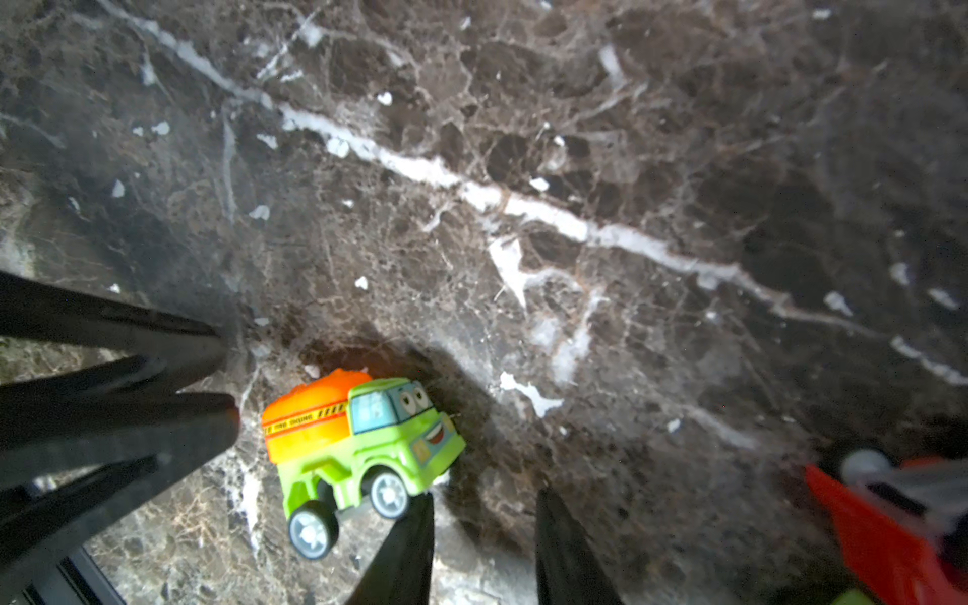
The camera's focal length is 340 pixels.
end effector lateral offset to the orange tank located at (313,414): Left 4.5 cm.
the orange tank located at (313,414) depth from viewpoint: 9.0 cm.
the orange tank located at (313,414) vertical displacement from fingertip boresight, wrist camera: Up 2.5 cm.
